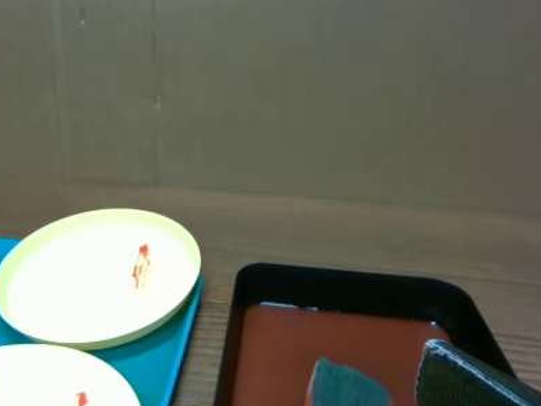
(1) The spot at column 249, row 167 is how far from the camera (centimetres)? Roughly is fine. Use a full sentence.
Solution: The distance between the lens and the spot at column 249, row 167 is 63 centimetres.
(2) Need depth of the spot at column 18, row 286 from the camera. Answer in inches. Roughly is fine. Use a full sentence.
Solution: The spot at column 18, row 286 has a depth from the camera of 15 inches.
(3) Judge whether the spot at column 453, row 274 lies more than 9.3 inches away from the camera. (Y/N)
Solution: Y
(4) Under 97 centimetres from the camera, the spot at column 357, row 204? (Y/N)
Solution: Y
